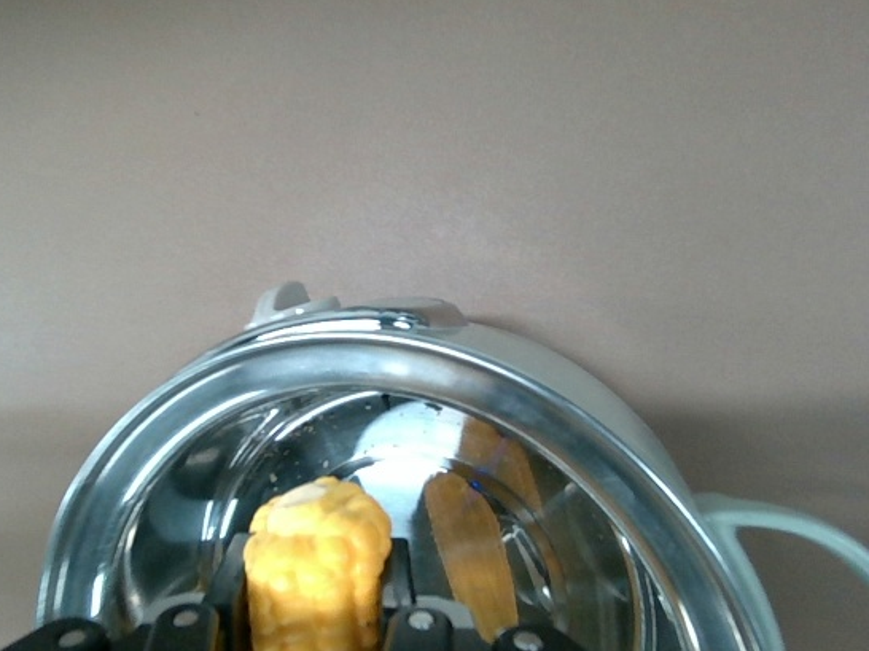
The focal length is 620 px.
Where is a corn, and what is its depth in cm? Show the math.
Pixel: (315, 588)
Edges: (246, 601), (380, 607)
Span in pixels = √((380 − 246)² + (607 − 601)²) = 134 px
Physical span ≈ 2.9 cm
Distance from the camera = focal length × physical span ÷ span in pixels = 620 × 2.9 ÷ 134 = 13.4 cm
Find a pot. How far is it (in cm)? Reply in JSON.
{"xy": [568, 395], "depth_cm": 15.8}
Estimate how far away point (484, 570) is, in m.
0.210
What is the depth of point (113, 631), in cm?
20.7
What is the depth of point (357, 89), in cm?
32.0
